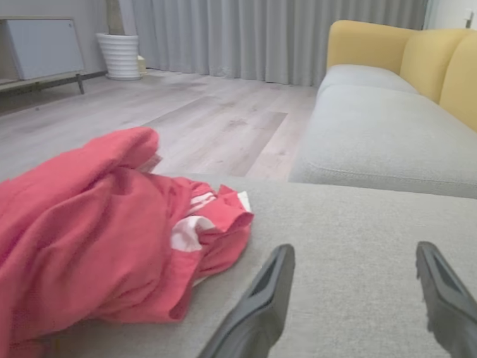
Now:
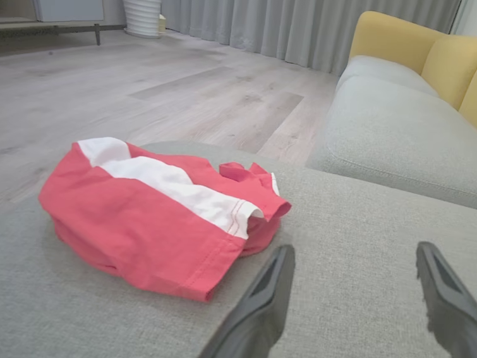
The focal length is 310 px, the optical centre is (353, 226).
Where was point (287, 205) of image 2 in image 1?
[248, 216]
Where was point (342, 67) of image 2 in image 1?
[320, 79]
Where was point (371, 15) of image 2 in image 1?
[342, 24]
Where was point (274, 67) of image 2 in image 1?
[256, 89]
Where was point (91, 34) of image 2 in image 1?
[74, 85]
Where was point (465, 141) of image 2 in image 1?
[443, 132]
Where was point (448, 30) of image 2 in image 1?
[420, 27]
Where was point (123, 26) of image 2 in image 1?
[104, 72]
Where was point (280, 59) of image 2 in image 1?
[260, 80]
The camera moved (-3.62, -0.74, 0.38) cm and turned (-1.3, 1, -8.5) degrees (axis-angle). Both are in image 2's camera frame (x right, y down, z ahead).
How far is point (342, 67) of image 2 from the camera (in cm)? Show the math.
Match in image 1: (320, 79)
Lens distortion: small
With the camera's turn undone = (320, 79) rotated by (1.3, -1, 8.5) degrees = (337, 66)
Shift in x = 337 - 342 = -5 px, too small to triangulate
Estimated depth: about 347.4 cm
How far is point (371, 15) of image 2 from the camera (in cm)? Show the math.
Match in image 1: (342, 24)
Lens distortion: small
With the camera's turn undone = (342, 24) rotated by (1.3, -1, 8.5) degrees = (367, 14)
Shift in x = 367 - 371 = -4 px, too small to triangulate
Estimated depth: about 251.8 cm
